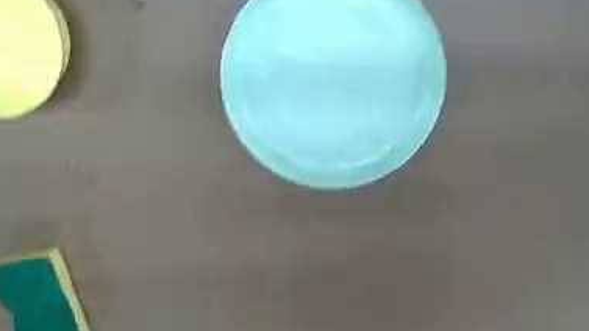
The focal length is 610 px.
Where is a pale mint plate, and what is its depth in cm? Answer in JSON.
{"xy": [333, 61], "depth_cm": 50.3}
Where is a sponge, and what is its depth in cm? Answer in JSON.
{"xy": [32, 283], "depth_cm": 56.0}
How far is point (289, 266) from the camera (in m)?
0.578
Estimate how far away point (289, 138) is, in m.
0.527
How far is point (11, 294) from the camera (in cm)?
56.4
